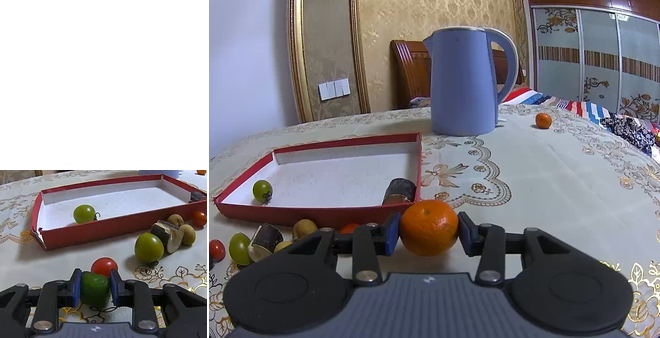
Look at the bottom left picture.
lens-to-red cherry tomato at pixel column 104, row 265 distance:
170 millimeters
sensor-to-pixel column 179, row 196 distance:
368 millimeters
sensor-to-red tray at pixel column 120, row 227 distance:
244 millimeters
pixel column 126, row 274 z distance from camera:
193 millimeters
